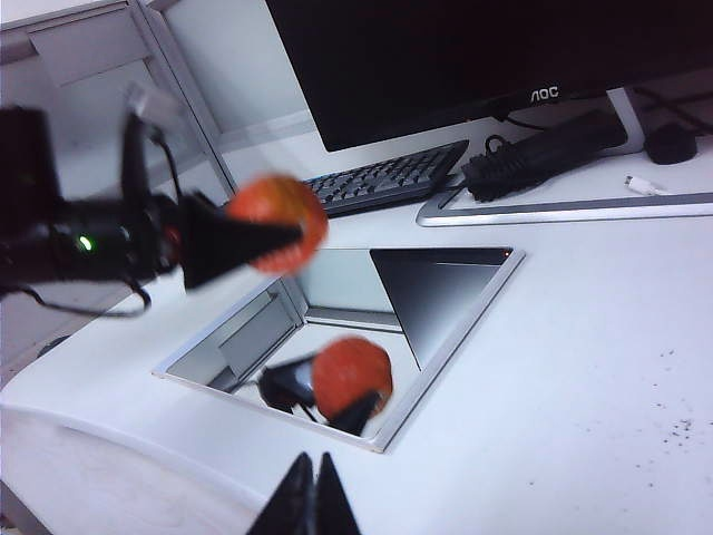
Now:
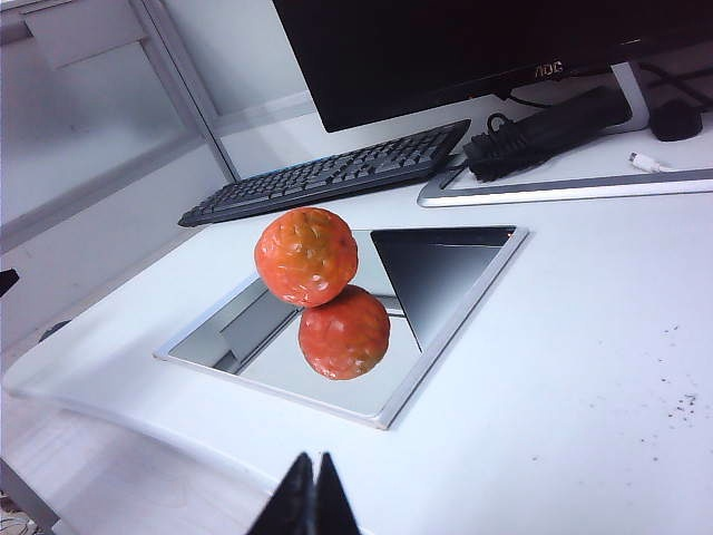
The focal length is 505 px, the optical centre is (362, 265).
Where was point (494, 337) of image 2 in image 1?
[491, 358]
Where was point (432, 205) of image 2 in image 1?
[431, 225]
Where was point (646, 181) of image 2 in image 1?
[642, 204]
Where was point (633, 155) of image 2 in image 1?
[629, 178]
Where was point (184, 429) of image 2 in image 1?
[181, 449]
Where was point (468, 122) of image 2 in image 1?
[467, 142]
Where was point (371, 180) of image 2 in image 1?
[370, 198]
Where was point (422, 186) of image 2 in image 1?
[421, 205]
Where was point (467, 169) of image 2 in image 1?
[465, 190]
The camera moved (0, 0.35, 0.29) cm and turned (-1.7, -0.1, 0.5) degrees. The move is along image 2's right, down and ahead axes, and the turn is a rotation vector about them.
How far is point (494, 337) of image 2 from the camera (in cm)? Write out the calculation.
Same point in image 1: (491, 358)
Lens distortion: small
Corrected for the turn = (491, 358) rotated by (1.7, 0.1, -0.5) degrees = (492, 342)
Disparity in y = 342 − 337 = 5 px, too small to triangulate
Depth by eye ≈ 29.1 cm
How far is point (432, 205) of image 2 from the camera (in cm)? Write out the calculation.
Same point in image 1: (431, 225)
Lens distortion: small
Corrected for the turn = (431, 225) rotated by (1.7, 0.1, -0.5) degrees = (432, 209)
Disparity in y = 209 − 205 = 4 px, too small to triangulate
Depth by eye ≈ 49.7 cm
